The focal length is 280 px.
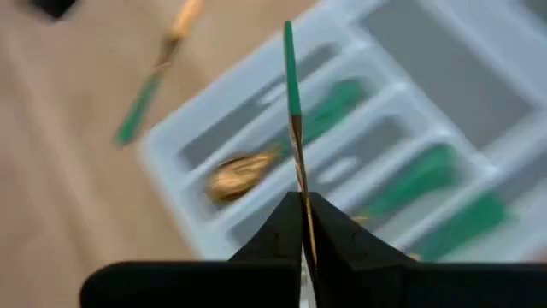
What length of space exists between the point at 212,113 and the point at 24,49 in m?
0.336

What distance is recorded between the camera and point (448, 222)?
0.268 m

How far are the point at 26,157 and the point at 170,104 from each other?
0.715 ft

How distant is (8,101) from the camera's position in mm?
400

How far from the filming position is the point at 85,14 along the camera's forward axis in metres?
0.410

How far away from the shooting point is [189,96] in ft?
1.169

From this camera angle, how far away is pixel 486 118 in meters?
0.291

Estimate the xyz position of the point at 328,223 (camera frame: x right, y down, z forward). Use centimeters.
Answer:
(1.5, 1.9, 7.7)

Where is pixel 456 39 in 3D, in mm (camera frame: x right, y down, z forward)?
(207, -132, 312)

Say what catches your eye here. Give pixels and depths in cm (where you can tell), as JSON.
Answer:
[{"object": "gold spoon", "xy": [235, 171], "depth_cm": 30.1}, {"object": "slim green handle", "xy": [290, 59]}]

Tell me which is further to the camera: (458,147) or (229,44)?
(229,44)

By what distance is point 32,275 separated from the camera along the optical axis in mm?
342

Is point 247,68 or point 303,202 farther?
point 247,68

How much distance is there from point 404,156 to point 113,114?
36.4 centimetres

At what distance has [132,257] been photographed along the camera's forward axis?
327 millimetres

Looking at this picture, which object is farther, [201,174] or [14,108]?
[14,108]

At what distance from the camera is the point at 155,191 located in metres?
0.338

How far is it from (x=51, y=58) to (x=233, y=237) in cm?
38.1
